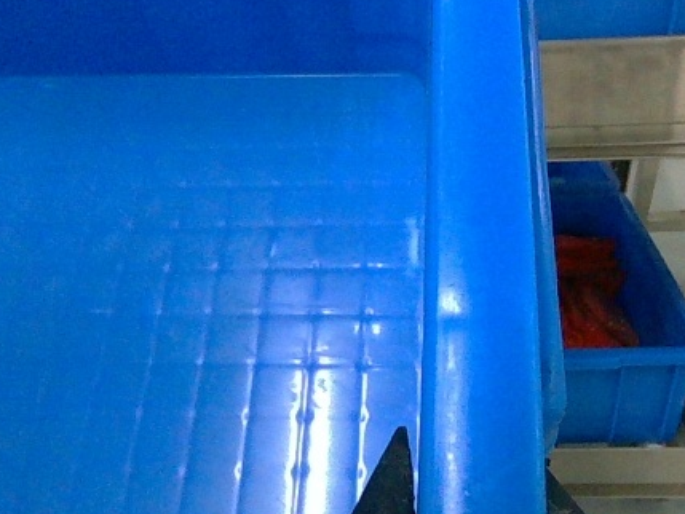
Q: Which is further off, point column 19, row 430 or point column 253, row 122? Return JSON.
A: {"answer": "point column 253, row 122"}
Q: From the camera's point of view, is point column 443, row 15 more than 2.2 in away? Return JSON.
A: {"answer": true}
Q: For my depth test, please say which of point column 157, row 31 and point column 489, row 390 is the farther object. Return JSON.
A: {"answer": "point column 157, row 31"}
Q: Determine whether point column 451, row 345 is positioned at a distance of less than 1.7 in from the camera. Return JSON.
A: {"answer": false}
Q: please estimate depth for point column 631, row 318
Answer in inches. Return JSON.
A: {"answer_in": 40.1}
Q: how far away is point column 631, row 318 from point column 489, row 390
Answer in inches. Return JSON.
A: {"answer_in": 41.2}
